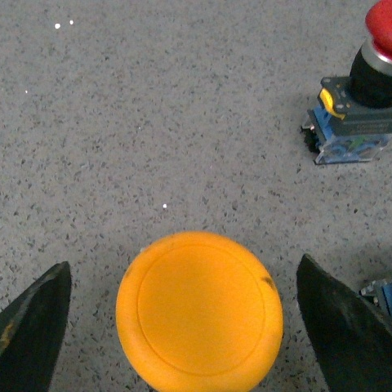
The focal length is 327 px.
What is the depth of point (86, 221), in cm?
16.6
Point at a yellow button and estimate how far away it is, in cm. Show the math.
Location: (199, 308)
Edge pixels: (115, 311), (283, 311)
Apparent size = 283 - 115 = 168 px
Physical size ≈ 3.9 cm
Depth = focal length × physical size / apparent size = 327 × 3.9 / 168 = 7.6 cm
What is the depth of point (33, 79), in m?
0.225
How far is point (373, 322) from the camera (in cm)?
7.2
